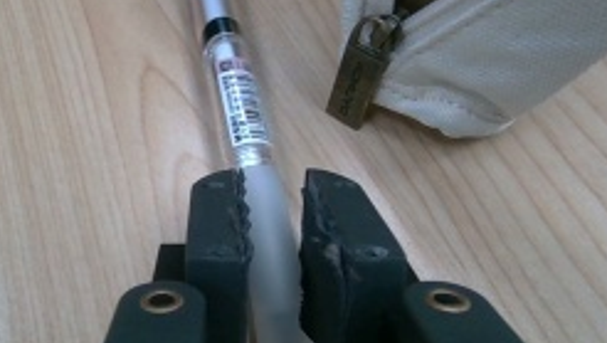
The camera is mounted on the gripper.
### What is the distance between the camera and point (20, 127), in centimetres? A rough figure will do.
Approximately 13 cm.

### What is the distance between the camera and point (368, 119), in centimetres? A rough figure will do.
Approximately 14 cm.

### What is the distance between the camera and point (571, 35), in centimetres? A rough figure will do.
Approximately 10 cm.

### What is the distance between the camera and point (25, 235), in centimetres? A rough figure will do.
Approximately 11 cm.

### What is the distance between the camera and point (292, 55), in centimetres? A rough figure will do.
Approximately 15 cm.

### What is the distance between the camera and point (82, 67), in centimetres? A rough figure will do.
Approximately 14 cm.

